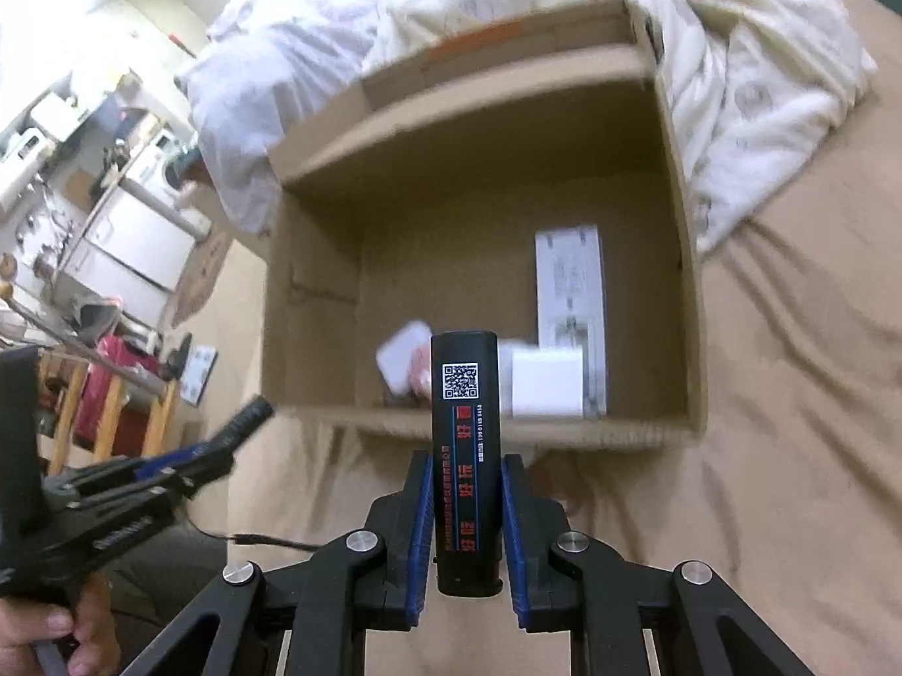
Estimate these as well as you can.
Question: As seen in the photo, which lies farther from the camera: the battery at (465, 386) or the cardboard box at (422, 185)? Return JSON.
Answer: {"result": "cardboard box"}

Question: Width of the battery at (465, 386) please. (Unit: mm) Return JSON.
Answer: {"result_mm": 19}

